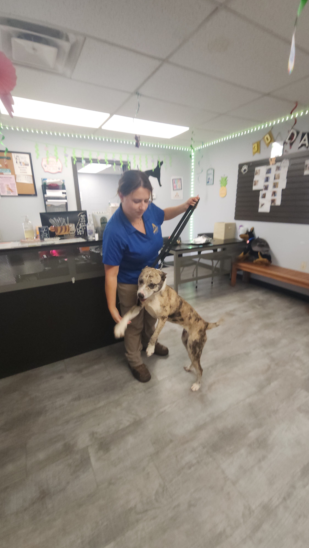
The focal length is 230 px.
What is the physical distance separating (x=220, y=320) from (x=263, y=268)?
213cm

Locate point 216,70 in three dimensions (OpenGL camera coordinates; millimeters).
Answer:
(527, 1721, -1902)

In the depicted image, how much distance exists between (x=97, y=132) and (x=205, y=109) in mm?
1755

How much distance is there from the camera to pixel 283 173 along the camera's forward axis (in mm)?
3185

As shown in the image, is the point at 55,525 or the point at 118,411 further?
the point at 118,411

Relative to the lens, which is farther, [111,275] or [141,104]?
[141,104]

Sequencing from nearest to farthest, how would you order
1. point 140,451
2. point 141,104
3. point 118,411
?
point 140,451, point 118,411, point 141,104

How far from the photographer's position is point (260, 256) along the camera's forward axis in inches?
139

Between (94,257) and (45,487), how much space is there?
1.45 meters

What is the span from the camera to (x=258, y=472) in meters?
1.19

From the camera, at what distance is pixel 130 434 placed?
1382 millimetres

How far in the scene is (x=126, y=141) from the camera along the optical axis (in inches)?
161

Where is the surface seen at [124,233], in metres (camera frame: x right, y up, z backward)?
(-0.18, 0.25, -1.37)

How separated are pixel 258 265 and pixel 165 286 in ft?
8.63

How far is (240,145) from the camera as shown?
148 inches

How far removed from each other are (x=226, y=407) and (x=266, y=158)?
3.45m

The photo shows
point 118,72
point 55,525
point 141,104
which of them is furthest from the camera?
point 141,104

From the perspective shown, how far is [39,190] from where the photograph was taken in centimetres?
364

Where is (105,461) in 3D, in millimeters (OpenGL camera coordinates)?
(-268, -1036, -1247)

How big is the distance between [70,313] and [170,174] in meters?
3.87

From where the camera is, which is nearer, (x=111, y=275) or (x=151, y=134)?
(x=111, y=275)

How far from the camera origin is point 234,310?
294cm

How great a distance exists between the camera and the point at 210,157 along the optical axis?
440 cm
